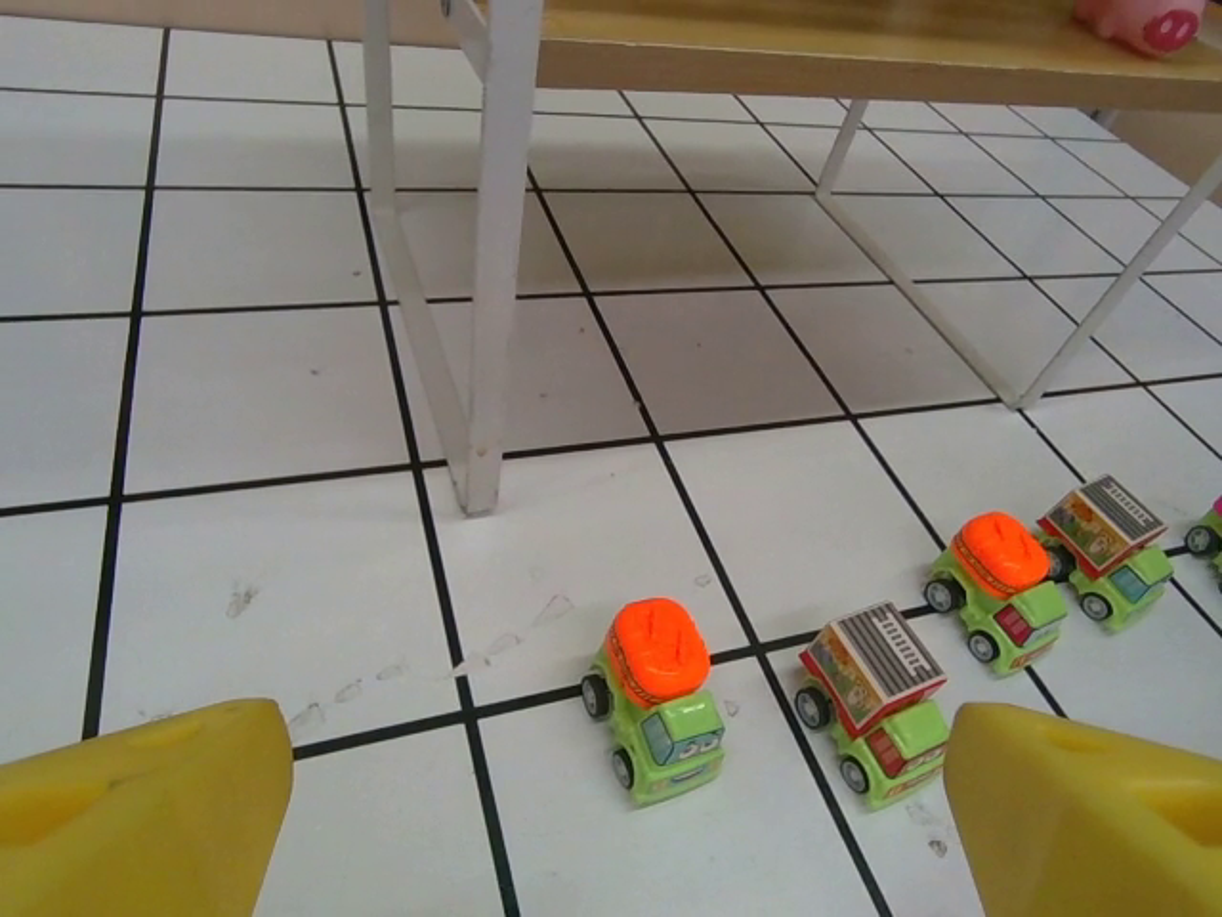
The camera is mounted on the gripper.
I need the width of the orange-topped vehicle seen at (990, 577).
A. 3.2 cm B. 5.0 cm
B
